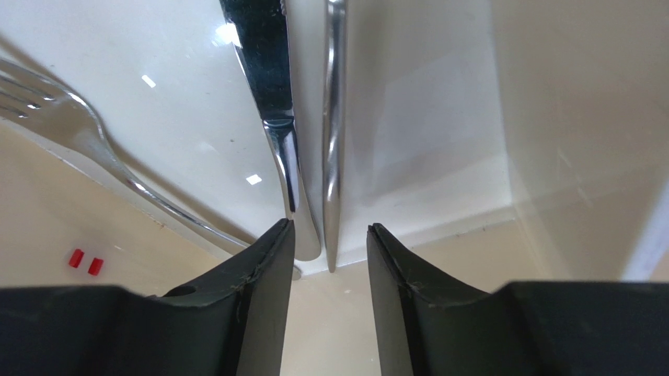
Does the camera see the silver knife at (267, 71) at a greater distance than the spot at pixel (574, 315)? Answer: Yes.
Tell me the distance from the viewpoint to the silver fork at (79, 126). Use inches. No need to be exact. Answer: 5 in.
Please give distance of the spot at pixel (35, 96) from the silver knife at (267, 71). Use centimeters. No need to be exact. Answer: 7 cm.
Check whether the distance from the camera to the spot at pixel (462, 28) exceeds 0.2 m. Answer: No.
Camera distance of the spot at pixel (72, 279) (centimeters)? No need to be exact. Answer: 12 cm.
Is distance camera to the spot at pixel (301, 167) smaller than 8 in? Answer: Yes.
